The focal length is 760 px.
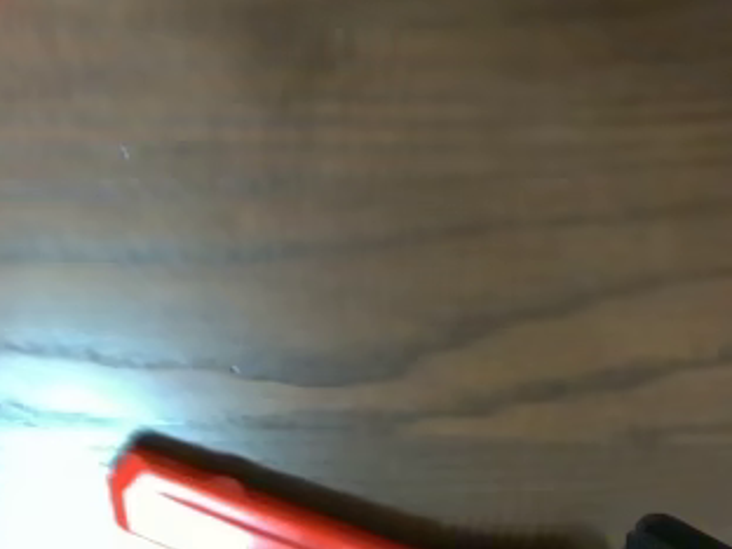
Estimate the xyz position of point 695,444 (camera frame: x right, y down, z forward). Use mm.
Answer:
(93, 49, 230)

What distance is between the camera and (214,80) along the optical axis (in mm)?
189

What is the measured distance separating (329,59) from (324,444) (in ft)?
0.34

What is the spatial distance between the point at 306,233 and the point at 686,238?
10.1 cm

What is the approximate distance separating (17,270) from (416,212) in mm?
107

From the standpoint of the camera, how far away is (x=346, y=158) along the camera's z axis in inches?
7.80

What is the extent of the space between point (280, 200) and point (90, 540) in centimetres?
11.5

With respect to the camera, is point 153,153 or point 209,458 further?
point 209,458

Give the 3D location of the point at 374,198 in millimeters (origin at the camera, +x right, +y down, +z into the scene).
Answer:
(1, -20, 201)

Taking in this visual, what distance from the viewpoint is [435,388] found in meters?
0.22

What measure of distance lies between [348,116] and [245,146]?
0.03 meters

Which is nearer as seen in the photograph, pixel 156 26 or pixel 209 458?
pixel 156 26

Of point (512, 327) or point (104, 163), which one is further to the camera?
point (512, 327)

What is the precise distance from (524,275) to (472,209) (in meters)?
0.02

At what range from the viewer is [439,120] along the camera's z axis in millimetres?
199

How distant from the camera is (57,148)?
18.8cm

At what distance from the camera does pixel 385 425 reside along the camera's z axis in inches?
8.52

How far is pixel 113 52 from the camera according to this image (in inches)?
7.27

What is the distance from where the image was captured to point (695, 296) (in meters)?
0.22

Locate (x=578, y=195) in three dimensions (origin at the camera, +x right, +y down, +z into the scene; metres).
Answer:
(0.054, -0.020, 0.208)

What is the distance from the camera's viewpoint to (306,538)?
0.21 metres
